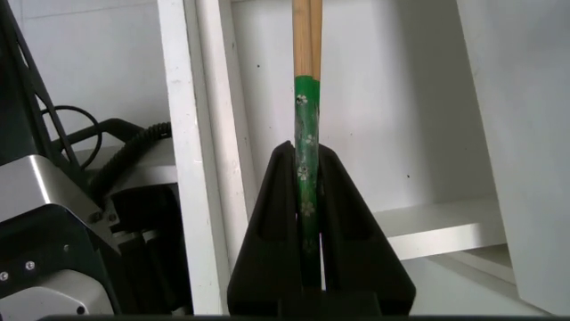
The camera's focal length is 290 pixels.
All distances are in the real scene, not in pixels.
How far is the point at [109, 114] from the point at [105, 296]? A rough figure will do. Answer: 609 mm
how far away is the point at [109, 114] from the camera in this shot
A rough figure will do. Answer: 754 mm
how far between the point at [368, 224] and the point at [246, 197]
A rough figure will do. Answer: 143 mm
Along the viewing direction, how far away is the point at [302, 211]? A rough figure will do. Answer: 104 mm
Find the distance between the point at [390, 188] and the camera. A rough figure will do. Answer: 344 mm
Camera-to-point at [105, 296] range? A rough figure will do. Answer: 279 mm
